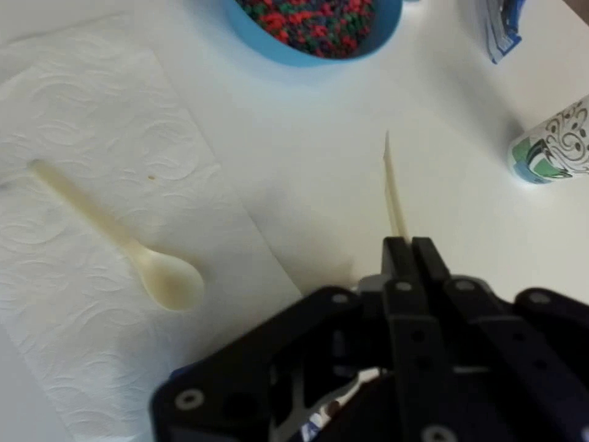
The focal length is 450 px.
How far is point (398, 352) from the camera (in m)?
0.092
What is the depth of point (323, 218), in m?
0.401
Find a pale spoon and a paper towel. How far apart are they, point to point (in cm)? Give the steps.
Pale spoon: pixel (167, 279), depth ~ 32.8 cm
Paper towel: pixel (51, 110), depth ~ 32.2 cm
Gap in the image plane ~ 14.5 cm
Depth gap = 32.8 - 32.2 = 0.6 cm
Straight-line distance = sqrt(gap in the image plane**2 + depth gap**2) = sqrt(14.5**2 + 0.6**2) = 14.5 cm
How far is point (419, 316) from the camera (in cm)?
10.6
